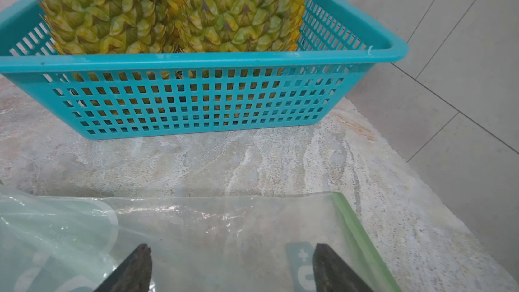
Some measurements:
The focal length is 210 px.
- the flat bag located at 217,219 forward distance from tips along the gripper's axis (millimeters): 69
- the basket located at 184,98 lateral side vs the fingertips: left
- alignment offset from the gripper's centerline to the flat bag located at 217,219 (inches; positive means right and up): -0.5, -2.2
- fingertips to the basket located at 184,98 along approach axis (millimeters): 129
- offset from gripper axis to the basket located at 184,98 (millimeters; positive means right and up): -47, 27
